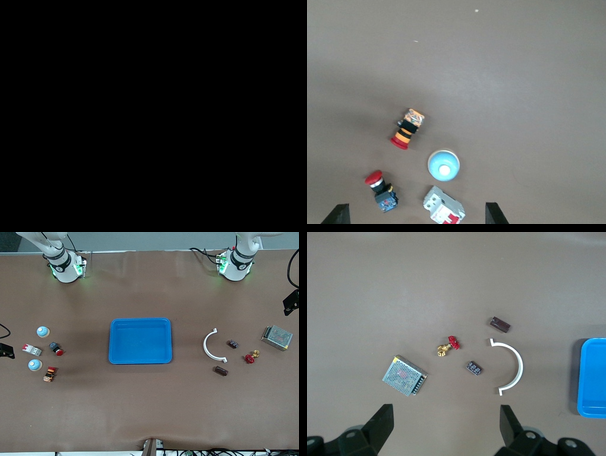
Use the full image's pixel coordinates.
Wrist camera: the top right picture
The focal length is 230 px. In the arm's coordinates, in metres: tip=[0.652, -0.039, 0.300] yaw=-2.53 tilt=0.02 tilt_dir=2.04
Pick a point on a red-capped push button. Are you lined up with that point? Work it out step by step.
Red-capped push button: pixel (381, 191)
Spot straight below the gripper: (426, 131)
Offset right in the picture ≈ -0.092 m
Offset up in the picture ≈ -0.116 m
Picture right, in the arm's axes = (cos(yaw), sin(yaw)) = (cos(-2.53), sin(-2.53)) = (-0.819, -0.574)
Picture up, in the arm's axes = (-sin(yaw), cos(yaw)) = (0.574, -0.819)
Move = offset right * picture right + offset up * picture up = -0.092 * (-0.819, -0.574) + (-0.116) * (0.574, -0.819) = (0.009, 0.148) m
Target = tip + move = (0.652, -0.039) + (0.009, 0.148) = (0.661, 0.109) m
Distance to move = sqrt(0.009^2 + 0.148^2) = 0.148 m
Lined up (within 0.02 m)? 0.148 >= 0.02, so no
